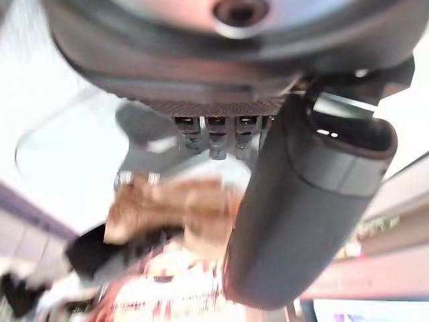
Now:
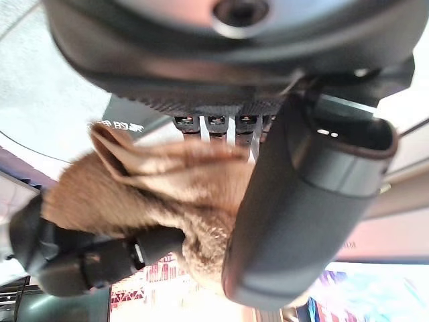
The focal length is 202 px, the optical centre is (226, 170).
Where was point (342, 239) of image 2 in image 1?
on the gripper
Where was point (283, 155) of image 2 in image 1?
on the gripper
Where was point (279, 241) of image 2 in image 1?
on the gripper
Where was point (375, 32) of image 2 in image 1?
on the gripper
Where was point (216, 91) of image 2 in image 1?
on the gripper
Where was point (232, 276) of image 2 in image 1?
on the gripper
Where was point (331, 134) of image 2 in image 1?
on the gripper
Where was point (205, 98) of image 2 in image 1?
on the gripper
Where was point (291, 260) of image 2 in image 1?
on the gripper
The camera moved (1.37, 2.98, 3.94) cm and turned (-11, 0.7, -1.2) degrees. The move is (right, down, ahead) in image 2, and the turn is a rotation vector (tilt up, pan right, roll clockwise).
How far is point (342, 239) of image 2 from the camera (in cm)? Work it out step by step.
In image 1: it moves with the camera, so can't triangulate
Depth by eye ≈ 6.3 cm
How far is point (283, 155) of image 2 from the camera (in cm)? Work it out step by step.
In image 1: it moves with the camera, so can't triangulate
Depth by eye ≈ 5.8 cm
